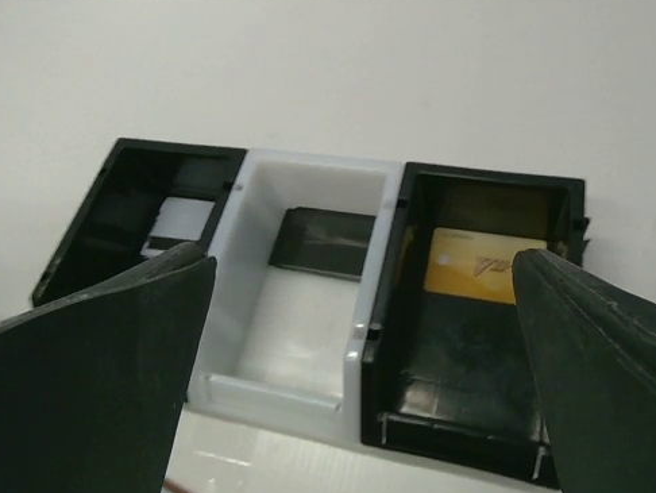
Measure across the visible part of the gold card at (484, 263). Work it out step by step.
True span ≈ 5.2 cm
Edge pixels: (480, 299), (489, 234)
Apparent span = √((489 - 480)² + (299 - 234)²) = 66 px
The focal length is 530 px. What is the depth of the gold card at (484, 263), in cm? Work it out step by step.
Distance = focal length × true span / apparent span = 530 × 5.2 / 66 = 41.8 cm
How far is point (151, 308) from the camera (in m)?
0.109
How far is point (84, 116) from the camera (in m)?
0.564
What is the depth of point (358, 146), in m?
0.482
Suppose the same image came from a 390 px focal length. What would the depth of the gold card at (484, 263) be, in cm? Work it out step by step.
Distance = focal length × true span / apparent span = 390 × 5.2 / 66 = 30.7 cm
